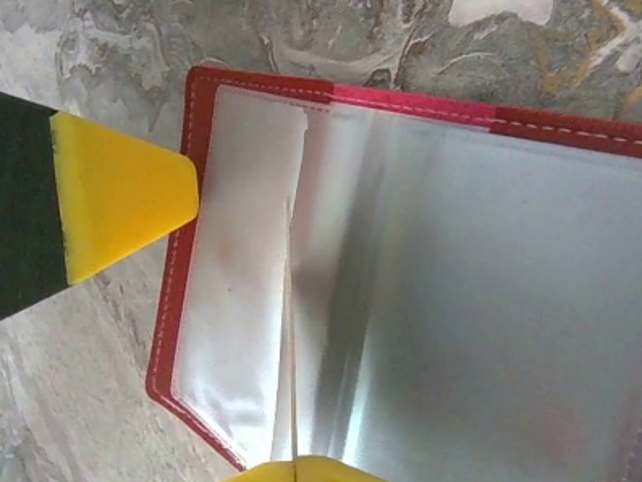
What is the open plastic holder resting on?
The holder is resting on a grey, marble-patterned surface.
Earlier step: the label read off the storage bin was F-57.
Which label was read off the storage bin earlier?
F-57
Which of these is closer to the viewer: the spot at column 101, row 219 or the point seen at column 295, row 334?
the spot at column 101, row 219
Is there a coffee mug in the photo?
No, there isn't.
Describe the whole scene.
An open holder with a stitched red and pink border and clear plastic inside lies on a grey, marble-patterned surface. Yellow-tipped gripper fingers reach in from the left and bottom edges of the view.
